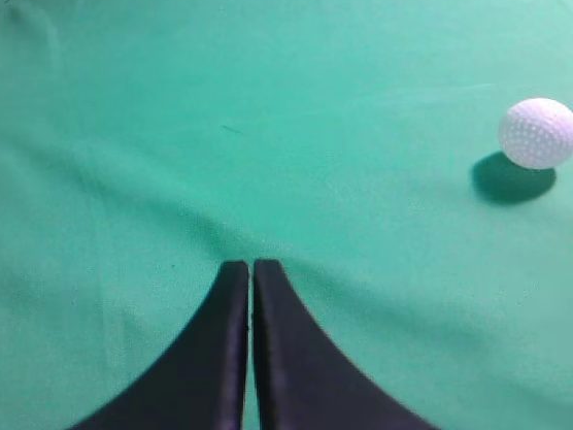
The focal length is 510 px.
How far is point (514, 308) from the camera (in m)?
0.25
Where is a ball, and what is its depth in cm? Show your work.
Pixel: (537, 126)
Edge pixels: (535, 98), (535, 168)
Size in pixels = 168 - 98 = 70 px
True size ~ 4.0 cm
Distance = focal length * true size / size in pixels = 510 * 4.0 / 70 = 29.1 cm
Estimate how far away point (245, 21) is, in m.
0.46
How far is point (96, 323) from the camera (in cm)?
26.3
